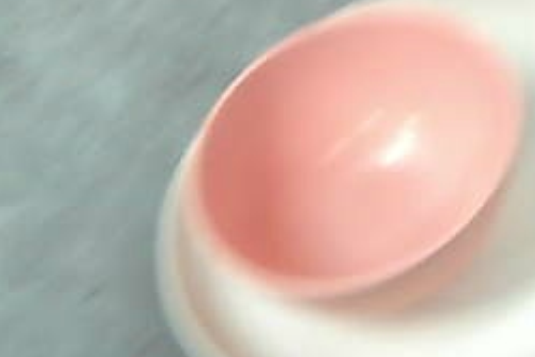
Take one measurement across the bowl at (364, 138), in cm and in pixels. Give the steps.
Physical size ≈ 11.7 cm
Opposite edges: (239, 263), (472, 30)
Size in the image = √((472 − 239)² + (263 − 30)²) = 330 px
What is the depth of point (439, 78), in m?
0.367
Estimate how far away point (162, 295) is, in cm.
41.5
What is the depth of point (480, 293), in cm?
35.4
